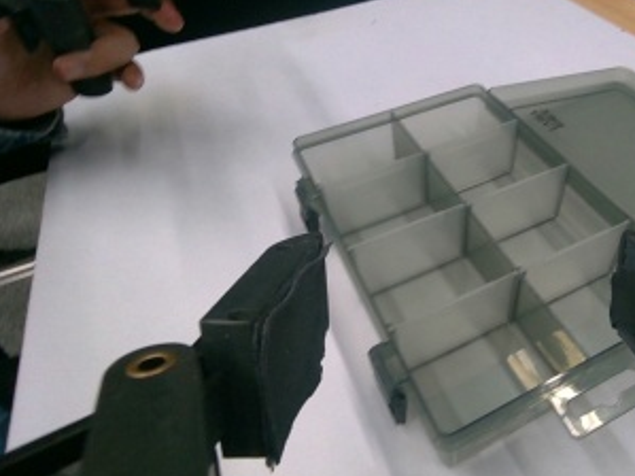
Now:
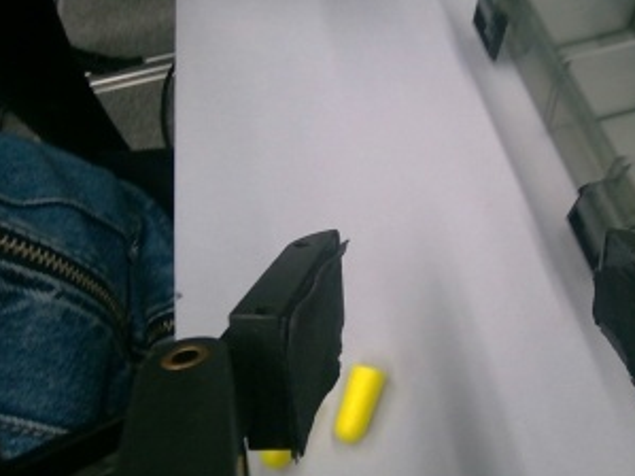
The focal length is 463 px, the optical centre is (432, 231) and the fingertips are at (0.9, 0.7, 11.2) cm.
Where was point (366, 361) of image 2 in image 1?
out of view
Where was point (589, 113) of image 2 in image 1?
[367, 291]
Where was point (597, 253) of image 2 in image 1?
[392, 405]
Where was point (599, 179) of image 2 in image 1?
[382, 342]
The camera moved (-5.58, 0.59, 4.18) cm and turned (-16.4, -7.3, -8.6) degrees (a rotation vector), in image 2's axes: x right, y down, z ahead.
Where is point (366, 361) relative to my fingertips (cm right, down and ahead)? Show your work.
Same point in image 1: out of view, so can't triangulate
Estimated depth ≈ 16.7 cm
Right of the camera = (x − centre x) × depth ÷ focal length = (366 − 432) × 16.7 ÷ 463 = -2.4 cm
Down from the camera = (y − centre y) × depth ÷ focal length = (361 − 231) × 16.7 ÷ 463 = 4.7 cm
From the fingertips = (right, down, depth) − fingertips = (-2.4, 4.7, 16.7) − (0.9, 0.7, 11.2) = (-3.3, 4.0, 5.5) cm
Between the fingers? no
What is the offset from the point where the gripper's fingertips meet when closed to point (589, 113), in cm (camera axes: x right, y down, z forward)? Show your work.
Same point in image 1: (367, 291)
Lens distortion: small
Without the rotation = (367, 291) rotated by (16.4, 7.3, 8.6) degrees = (428, 152)
Shift in x = 428 − 589 = -161 px
Pixels from centre = 428 − 432 = -4 px
Depth = (focal length × move right − pixels from centre × move ahead) ÷ shift = (463 × (-5.58) − (-4) × 4.18) ÷ (-161) = (-2583.54 − (-16.72)) ÷ (-161) = -2566.82 ÷ (-161) = 15.9 cm
Right of the camera = (x − centre x) × depth ÷ focal length = (589 − 432) × 15.9 ÷ 463 = 5.4 cm
Down from the camera = (y − centre y) × depth ÷ focal length = (113 − 231) × 15.9 ÷ 463 = -4.1 cm
From the fingertips = (right, down, depth) − fingertips = (5.4, -4.1, 15.9) − (0.9, 0.7, 11.2) = (4.5, -4.8, 4.7) cm
Between the fingers? no
